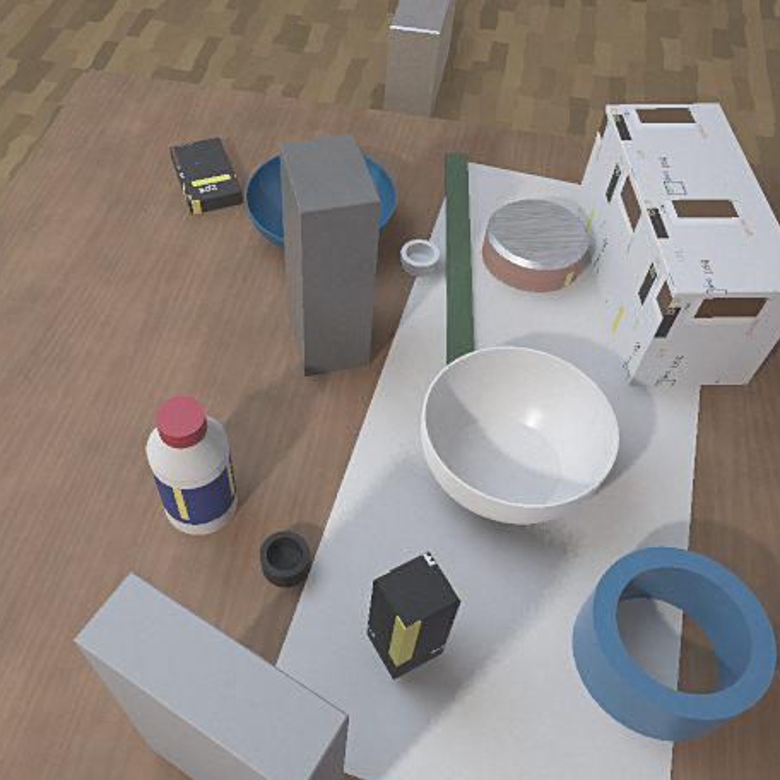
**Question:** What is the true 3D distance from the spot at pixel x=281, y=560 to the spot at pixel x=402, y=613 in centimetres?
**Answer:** 13.0

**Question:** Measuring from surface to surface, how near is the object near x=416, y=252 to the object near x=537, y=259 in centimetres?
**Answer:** 3.9

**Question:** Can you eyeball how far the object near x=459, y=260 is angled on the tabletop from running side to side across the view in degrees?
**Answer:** 88

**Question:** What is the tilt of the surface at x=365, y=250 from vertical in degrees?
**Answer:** 0

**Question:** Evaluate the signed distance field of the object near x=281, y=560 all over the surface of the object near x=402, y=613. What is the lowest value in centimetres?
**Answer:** 5.5

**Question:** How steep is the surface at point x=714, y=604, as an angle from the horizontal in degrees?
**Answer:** 90

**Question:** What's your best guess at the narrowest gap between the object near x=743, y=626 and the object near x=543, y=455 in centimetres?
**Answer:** 4.2

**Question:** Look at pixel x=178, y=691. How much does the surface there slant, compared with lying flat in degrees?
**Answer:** 0

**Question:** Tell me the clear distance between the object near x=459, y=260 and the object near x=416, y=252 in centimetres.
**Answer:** 0.8

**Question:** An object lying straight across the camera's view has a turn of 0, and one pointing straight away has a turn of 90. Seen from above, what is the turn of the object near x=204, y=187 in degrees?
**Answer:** 69

